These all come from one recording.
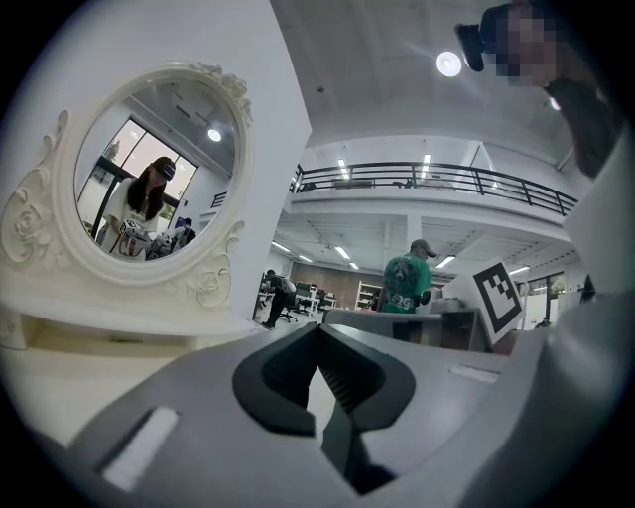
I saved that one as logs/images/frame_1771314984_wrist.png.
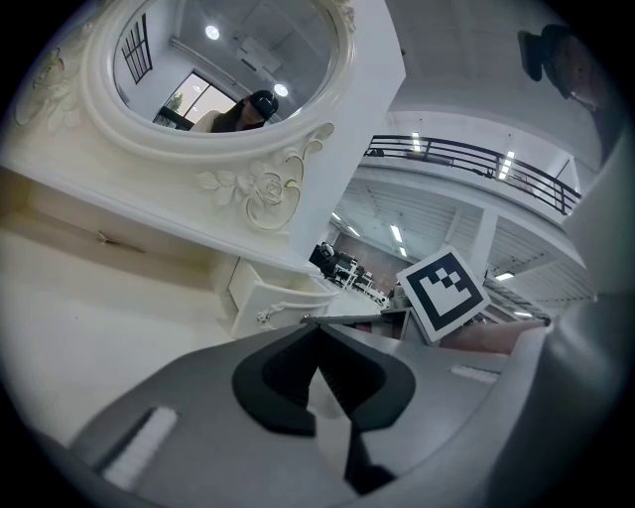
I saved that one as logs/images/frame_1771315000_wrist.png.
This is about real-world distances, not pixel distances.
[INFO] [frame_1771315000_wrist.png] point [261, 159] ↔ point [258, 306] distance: 0.3m
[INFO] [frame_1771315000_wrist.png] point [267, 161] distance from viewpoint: 0.3m
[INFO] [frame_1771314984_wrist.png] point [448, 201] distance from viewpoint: 2.0m
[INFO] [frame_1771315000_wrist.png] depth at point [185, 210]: 0.2m
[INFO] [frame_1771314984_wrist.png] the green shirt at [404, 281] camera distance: 1.2m
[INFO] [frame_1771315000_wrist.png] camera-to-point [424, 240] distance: 3.5m
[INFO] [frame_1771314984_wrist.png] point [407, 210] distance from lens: 2.3m
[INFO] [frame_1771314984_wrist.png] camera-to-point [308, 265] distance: 5.5m
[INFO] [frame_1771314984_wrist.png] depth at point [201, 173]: 4.4m
